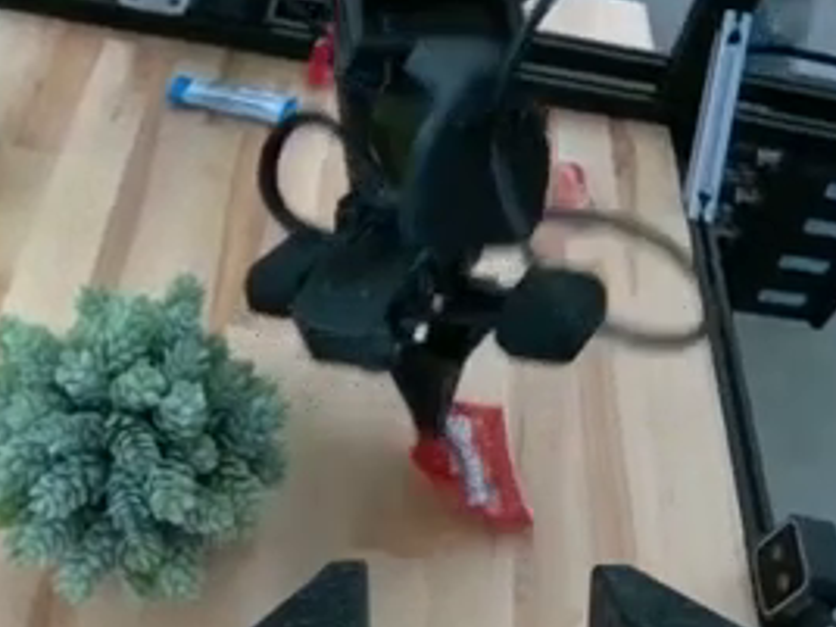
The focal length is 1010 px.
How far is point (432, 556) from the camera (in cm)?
54.8
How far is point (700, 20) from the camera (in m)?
0.752
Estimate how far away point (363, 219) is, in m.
0.485
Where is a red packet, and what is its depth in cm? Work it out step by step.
Location: (463, 463)
Edges: (447, 426), (528, 508)
Size in pixels = √((528 − 447)² + (508 − 426)²) = 115 px
Actual size ≈ 6.6 cm
Distance from the camera = focal length × actual size ÷ size in pixels = 1010 × 6.6 ÷ 115 = 58.0 cm
